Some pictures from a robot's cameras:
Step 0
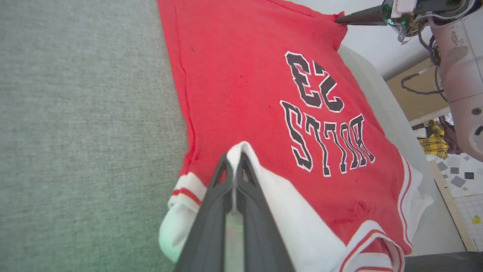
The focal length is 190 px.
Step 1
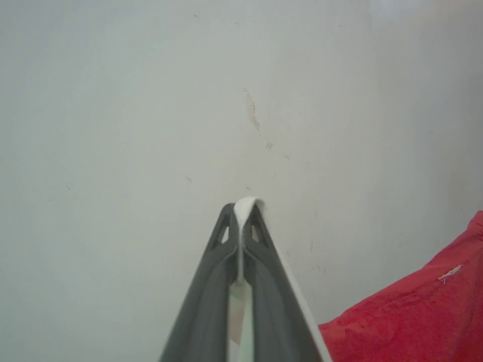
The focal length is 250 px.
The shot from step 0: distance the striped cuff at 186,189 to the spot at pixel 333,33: 14.0 inches
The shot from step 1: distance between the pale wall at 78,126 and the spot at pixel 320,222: 20.0 inches
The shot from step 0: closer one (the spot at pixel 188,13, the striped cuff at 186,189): the striped cuff at 186,189
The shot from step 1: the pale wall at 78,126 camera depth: 16.7 inches
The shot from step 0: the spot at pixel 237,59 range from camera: 7.0 inches
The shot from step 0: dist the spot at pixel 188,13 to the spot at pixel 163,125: 4.8 inches
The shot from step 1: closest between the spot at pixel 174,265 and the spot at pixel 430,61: the spot at pixel 174,265
